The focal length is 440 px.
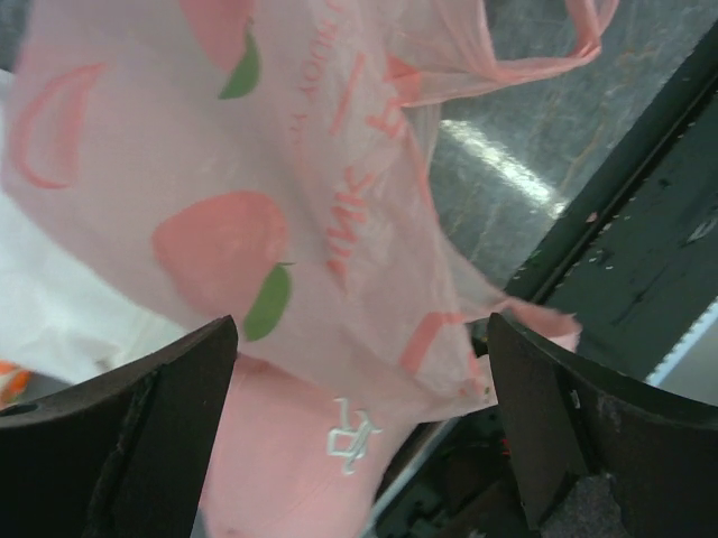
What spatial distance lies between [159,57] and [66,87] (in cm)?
4.9

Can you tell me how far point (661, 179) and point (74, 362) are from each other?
47.7 cm

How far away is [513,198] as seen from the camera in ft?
1.145

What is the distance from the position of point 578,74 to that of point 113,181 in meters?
0.330

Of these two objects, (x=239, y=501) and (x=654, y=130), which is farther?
(x=654, y=130)

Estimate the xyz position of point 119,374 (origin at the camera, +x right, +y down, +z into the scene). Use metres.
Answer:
(-0.053, 0.023, 0.094)

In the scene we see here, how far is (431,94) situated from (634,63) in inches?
6.39

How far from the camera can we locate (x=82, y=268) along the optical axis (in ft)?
1.046

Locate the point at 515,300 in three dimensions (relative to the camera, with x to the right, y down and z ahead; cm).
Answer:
(11.9, 2.4, 34.8)

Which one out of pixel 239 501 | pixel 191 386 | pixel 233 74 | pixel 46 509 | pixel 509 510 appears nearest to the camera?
pixel 46 509

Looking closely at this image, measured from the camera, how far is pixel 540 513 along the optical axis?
0.105 m

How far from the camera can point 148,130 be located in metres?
0.220

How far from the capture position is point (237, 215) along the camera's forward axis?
0.215 metres

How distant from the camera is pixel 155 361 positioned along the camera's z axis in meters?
0.101

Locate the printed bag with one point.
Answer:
(282, 168)

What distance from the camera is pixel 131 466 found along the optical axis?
8.2 centimetres

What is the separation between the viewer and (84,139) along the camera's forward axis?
0.712ft

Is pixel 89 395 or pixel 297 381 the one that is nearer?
pixel 89 395
